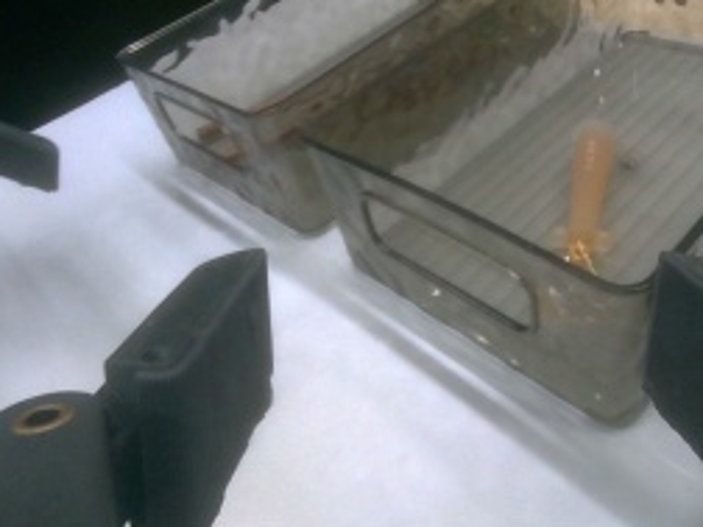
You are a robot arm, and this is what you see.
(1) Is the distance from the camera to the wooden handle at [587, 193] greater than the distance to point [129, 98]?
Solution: nope
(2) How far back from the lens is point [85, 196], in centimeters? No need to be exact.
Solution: Maybe 41 cm.
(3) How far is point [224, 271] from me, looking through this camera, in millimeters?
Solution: That's 87 mm.
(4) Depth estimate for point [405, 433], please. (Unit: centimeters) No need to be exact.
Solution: The depth is 23 cm.
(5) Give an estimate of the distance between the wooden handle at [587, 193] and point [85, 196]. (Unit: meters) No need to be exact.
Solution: Somewhere around 0.31 m.
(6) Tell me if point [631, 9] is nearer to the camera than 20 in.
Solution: yep
